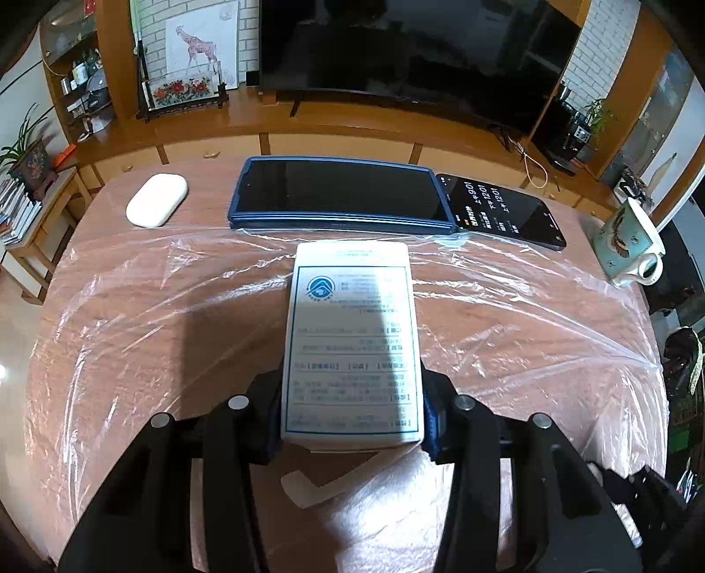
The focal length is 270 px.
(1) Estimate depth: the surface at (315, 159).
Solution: around 0.197 m
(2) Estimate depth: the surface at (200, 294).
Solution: around 0.147 m
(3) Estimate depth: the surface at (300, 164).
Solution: around 0.192 m
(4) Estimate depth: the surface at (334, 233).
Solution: around 0.178 m
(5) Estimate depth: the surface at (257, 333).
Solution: around 0.141 m
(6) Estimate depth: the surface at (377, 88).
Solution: around 0.835 m
